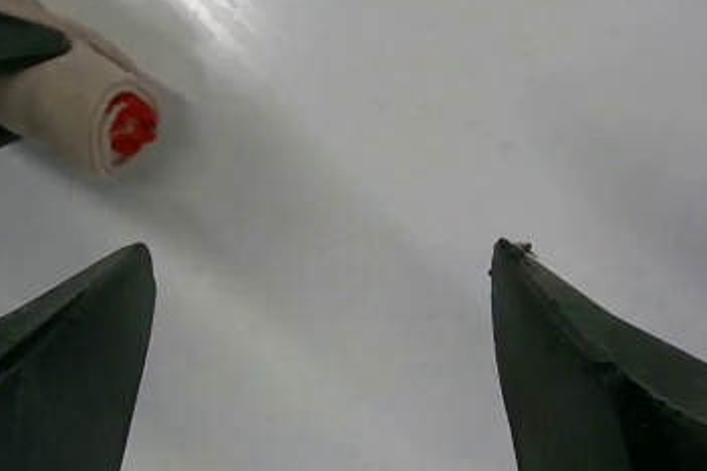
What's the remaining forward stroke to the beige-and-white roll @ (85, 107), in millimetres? about 109 mm
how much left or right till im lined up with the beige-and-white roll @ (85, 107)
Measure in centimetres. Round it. left: 9 cm
